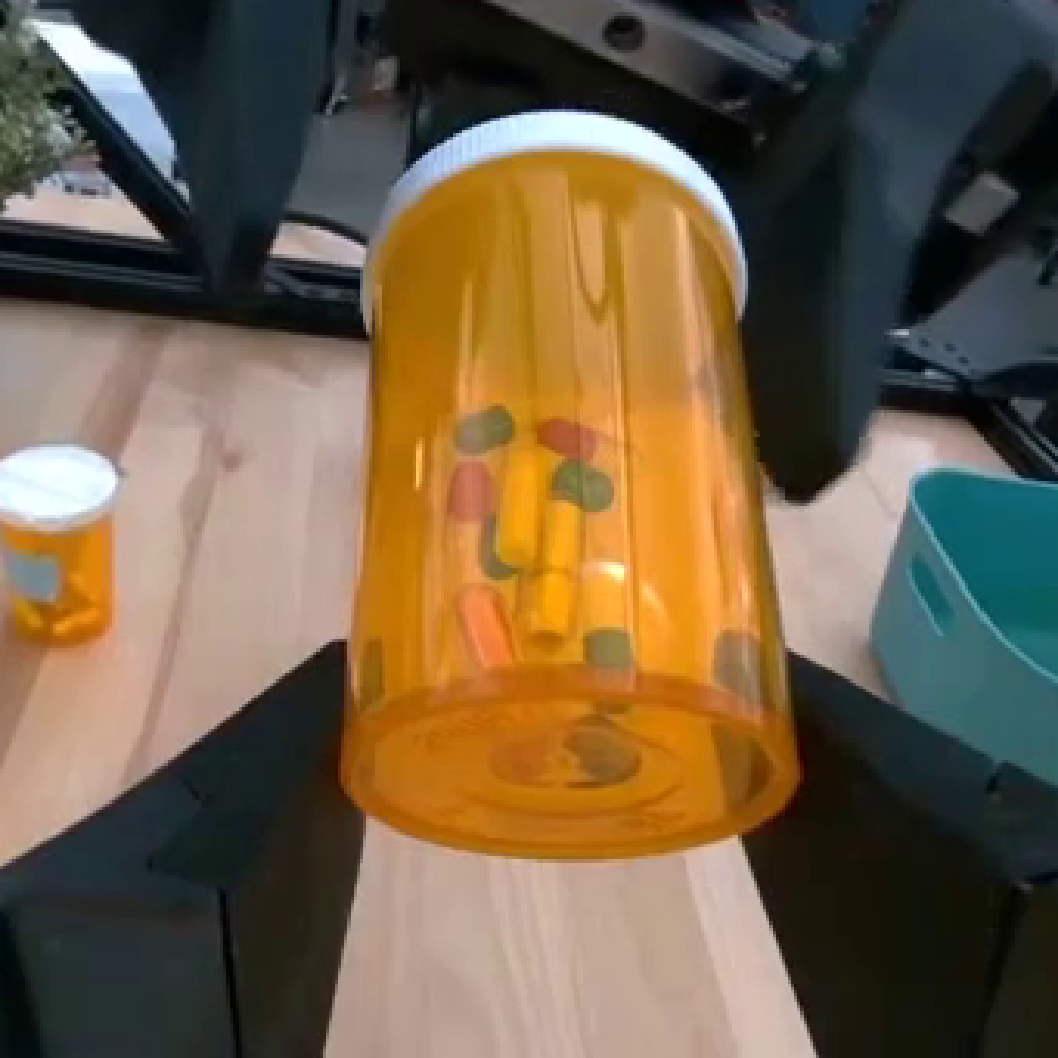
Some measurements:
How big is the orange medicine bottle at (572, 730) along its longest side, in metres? 0.075 metres
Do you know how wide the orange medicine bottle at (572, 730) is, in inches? 1.4 inches
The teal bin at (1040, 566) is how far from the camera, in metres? 0.467 metres
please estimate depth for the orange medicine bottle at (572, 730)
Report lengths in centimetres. 7.9 centimetres
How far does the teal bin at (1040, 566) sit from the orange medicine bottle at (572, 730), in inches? 18.6 inches
